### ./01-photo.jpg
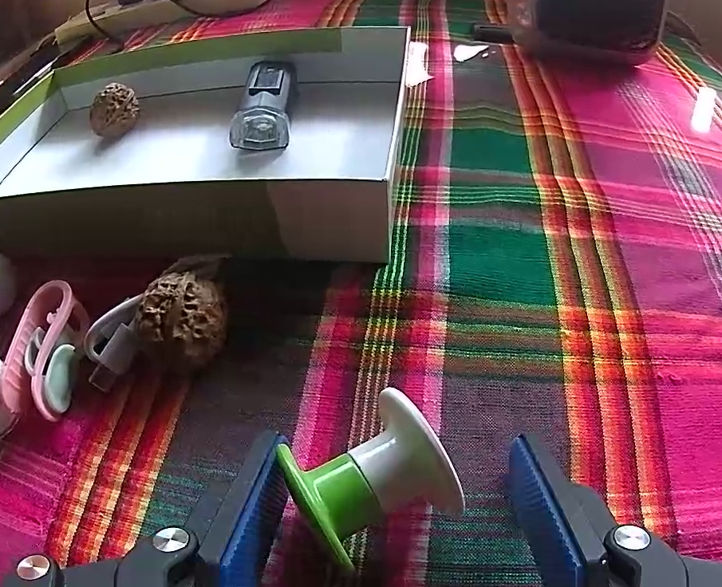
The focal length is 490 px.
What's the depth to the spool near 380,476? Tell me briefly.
Somewhere near 4.0 inches.
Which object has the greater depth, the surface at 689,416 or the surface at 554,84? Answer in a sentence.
My answer is the surface at 554,84.
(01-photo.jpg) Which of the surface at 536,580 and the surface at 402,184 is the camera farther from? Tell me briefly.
The surface at 402,184.
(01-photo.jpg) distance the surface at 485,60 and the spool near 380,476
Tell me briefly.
Straight line: 11.0 inches.
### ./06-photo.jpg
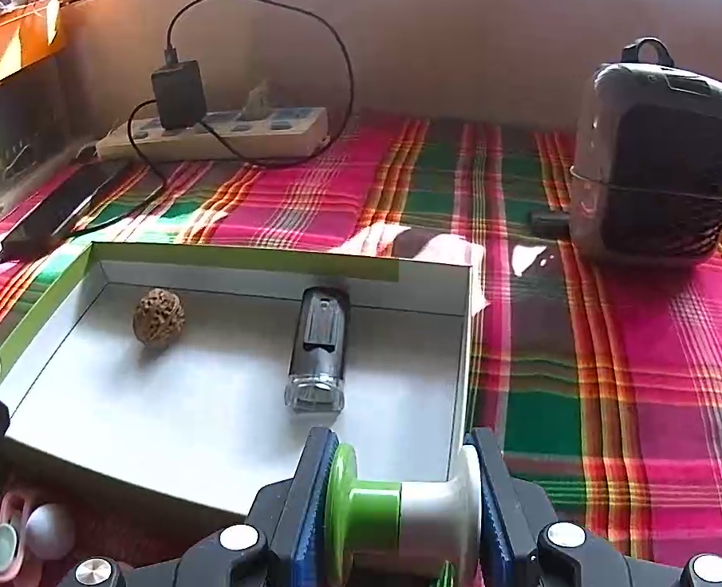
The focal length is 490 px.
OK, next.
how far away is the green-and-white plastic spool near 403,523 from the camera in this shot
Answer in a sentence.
The camera is 3.5 inches from the green-and-white plastic spool near 403,523.
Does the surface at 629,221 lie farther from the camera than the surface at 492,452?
yes
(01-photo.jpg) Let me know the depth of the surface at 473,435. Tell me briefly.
Somewhere near 4.9 inches.
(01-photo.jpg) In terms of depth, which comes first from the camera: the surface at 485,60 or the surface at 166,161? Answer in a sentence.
The surface at 166,161 is in front.
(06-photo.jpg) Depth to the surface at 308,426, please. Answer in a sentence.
It's roughly 8.5 inches from the lens.
